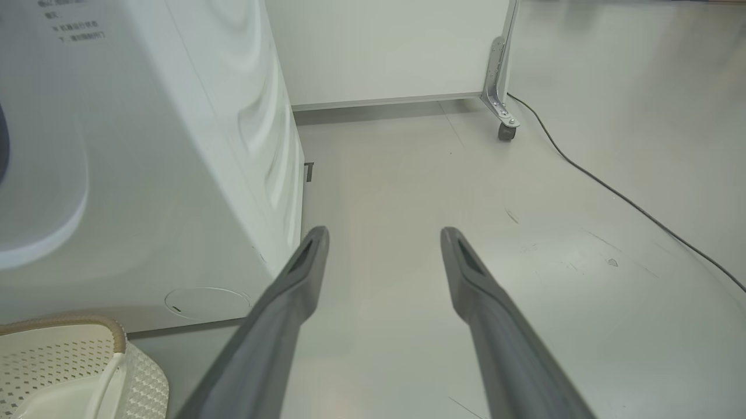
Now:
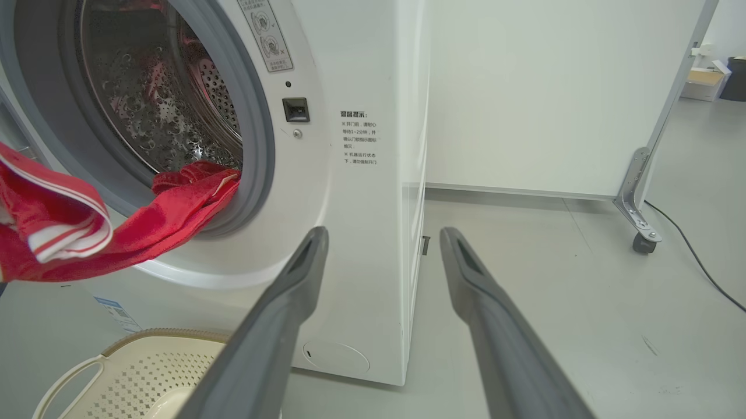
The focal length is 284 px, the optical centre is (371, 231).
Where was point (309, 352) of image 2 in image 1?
[176, 307]
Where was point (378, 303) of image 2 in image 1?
[217, 231]
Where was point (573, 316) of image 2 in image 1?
[449, 208]
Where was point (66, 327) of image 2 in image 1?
out of view
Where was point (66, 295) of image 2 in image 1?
out of view
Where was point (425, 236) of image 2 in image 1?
[308, 163]
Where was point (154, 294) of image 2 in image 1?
out of view
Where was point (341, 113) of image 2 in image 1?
out of view
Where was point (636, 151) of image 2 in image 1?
[493, 42]
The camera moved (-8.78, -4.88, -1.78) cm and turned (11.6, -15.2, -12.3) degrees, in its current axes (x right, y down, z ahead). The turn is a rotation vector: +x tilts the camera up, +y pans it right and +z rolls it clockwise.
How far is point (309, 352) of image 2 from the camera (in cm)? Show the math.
Same point in image 1: (176, 307)
Lens distortion: small
Without the rotation = (176, 307) rotated by (-11.6, 15.2, 12.3) degrees = (248, 324)
Disparity in x = 248 − 309 = -61 px
Pixels from centre = 248 − 371 = -123 px
Depth = (focal length × move right − pixels from centre × move ahead) / disparity = (284 × (-8.78) − (-123) × (-1.78)) / (-61) = (-2493.52 − 218.94) / (-61) = -2712.46 / (-61) = 44.5 cm
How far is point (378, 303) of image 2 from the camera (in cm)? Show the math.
Same point in image 1: (217, 231)
Lens distortion: small
Without the rotation = (217, 231) rotated by (-11.6, 15.2, 12.3) degrees = (300, 264)
Disparity in x = 300 − 378 = -78 px
Pixels from centre = 300 − 371 = -71 px
Depth = (focal length × move right − pixels from centre × move ahead) / disparity = (284 × (-8.78) − (-71) × (-1.78)) / (-78) = (-2493.52 − 126.38) / (-78) = -2619.9 / (-78) = 33.6 cm
